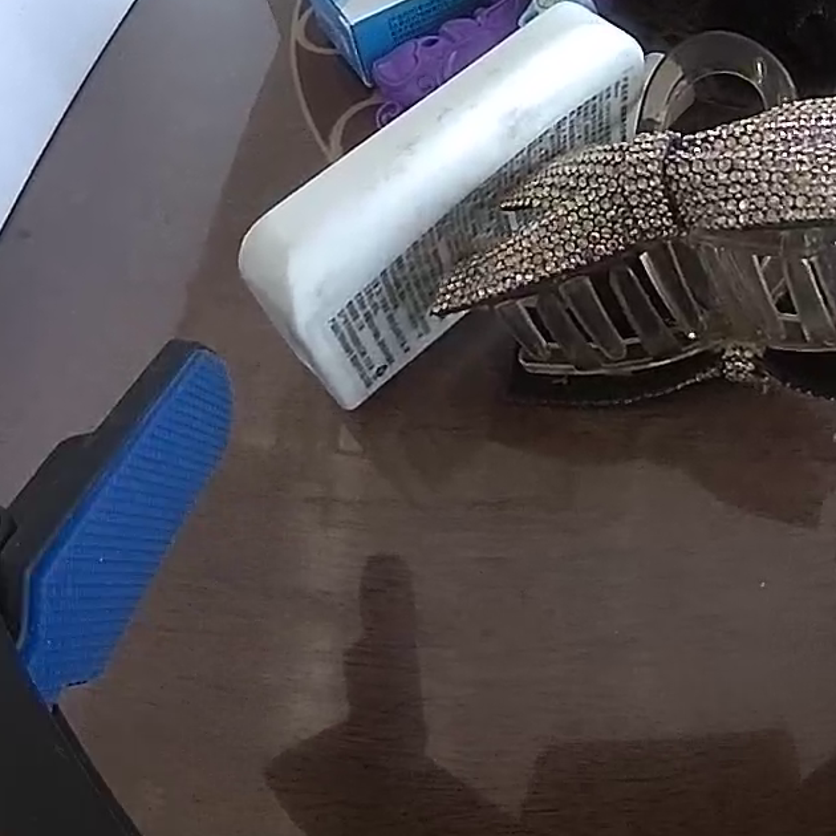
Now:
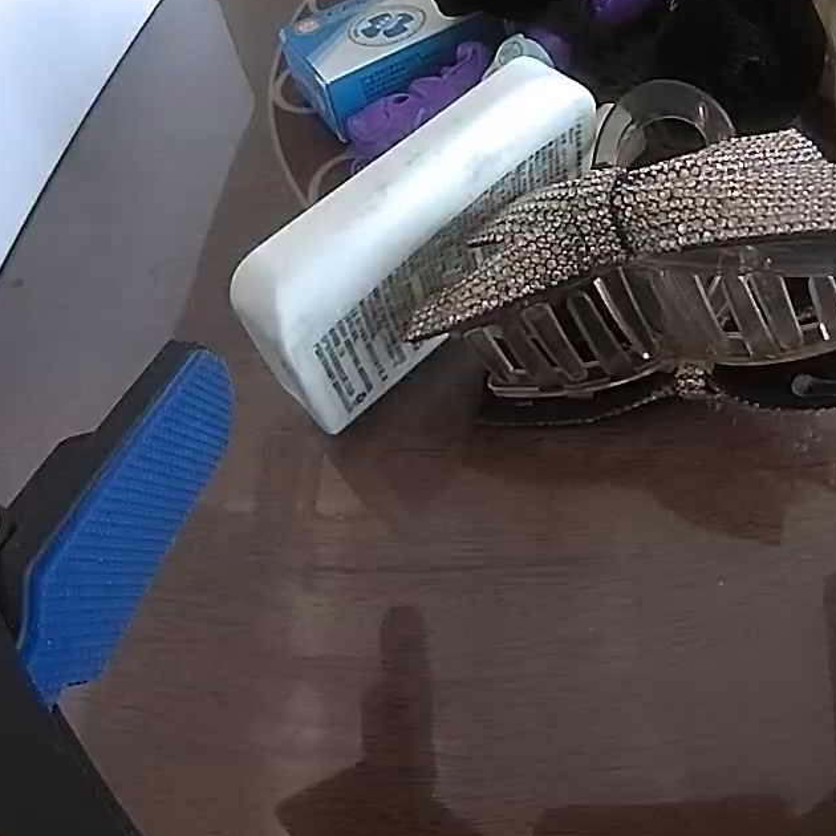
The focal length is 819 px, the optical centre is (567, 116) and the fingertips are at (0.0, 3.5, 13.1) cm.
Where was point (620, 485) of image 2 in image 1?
[656, 465]
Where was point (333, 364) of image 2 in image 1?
[351, 338]
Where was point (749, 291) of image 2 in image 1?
[811, 274]
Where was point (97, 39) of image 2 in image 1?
out of view
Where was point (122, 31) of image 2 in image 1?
out of view
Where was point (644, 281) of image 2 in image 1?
[694, 257]
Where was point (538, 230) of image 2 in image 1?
[579, 198]
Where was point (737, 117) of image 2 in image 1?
[798, 75]
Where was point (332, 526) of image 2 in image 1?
[349, 510]
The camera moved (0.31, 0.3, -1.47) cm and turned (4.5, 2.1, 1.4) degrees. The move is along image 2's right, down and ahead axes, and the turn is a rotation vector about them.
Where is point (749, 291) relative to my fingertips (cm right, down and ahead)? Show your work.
Same point in image 1: (811, 274)
Lens distortion: small
Without the rotation = (811, 274) rotated by (-4.5, -2.1, -1.4) degrees = (787, 334)
Shift in y = 334 − 291 = 43 px
Pixels from centre = 334 − 116 = 218 px
Depth = (focal length × move down − pixels from centre × move ahead) ÷ shift = (819 × 0.3 − 218 × (-1.47)) ÷ 43 = (245.7 − (-320.46)) ÷ 43 = 566.16 ÷ 43 = 13.2 cm
Right of the camera = (x − centre x) × depth ÷ focal length = (749 − 567) × 13.2 ÷ 819 = 2.9 cm
Down from the camera = (y − centre y) × depth ÷ focal length = (291 − 116) × 13.2 ÷ 819 = 2.8 cm
From the fingertips = (right, down, depth) − fingertips = (2.9, 2.8, 13.2) − (0.0, 3.5, 13.1) = (2.9, -0.7, 0.1) cm
Between the fingers? maybe
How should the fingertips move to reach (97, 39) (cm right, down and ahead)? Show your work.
Same point in image 1: out of view, so can't triangulate
Depth ≈ 27.6 cm
Right of the camera ≈ -18.0 cm
Down from the camera ≈ -3.0 cm
From the fingertips = (right, down, depth) − fingertips = (-18.0, -3.0, 27.6) − (0.0, 3.5, 13.1) = (-18.0, -6.5, 14.5) cm
Between the fingers? no
